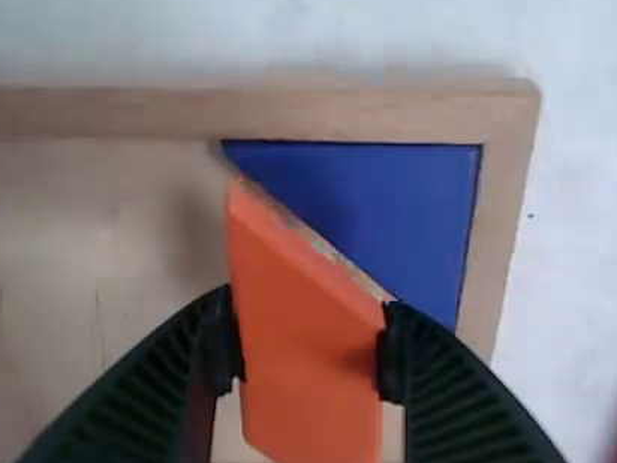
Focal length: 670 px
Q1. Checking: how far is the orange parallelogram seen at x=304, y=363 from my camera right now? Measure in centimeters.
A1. 12 cm

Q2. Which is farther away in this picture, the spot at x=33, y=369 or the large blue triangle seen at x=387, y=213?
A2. the spot at x=33, y=369

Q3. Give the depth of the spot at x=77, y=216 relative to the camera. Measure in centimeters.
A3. 15 cm

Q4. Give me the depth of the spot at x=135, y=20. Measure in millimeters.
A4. 123 mm

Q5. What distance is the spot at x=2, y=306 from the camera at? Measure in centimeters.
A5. 16 cm

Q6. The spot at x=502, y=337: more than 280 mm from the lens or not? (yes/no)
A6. no

